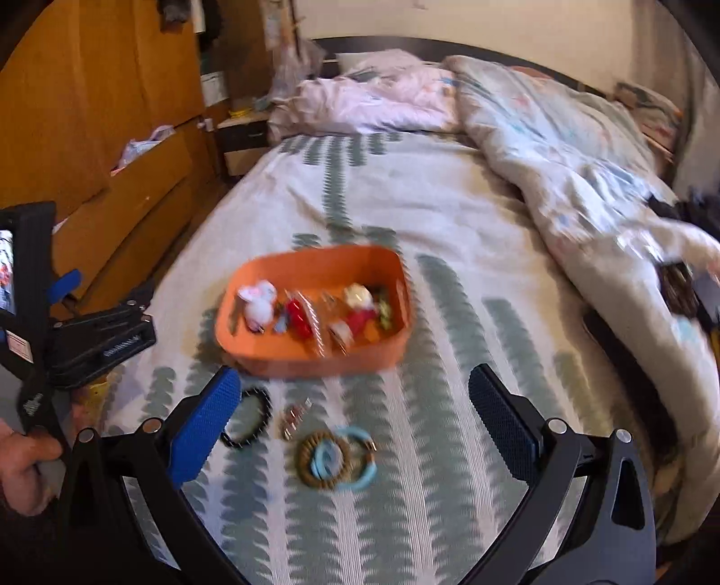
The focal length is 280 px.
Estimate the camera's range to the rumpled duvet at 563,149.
Around 73 centimetres.
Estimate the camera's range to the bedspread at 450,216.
Around 48 centimetres.
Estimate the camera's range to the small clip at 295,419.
Around 26 centimetres.
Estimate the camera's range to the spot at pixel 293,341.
Around 32 centimetres.
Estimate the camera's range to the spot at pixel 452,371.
Around 27 centimetres.
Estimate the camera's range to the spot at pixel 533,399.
Around 24 centimetres.
